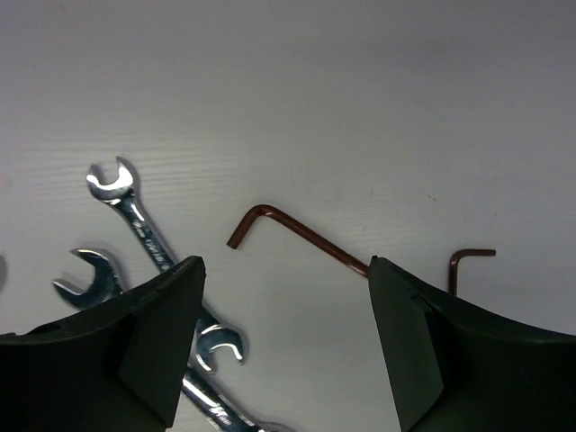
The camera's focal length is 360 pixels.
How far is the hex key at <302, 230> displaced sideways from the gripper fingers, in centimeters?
1.2 centimeters to the right
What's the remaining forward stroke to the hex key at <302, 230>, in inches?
2.6 inches
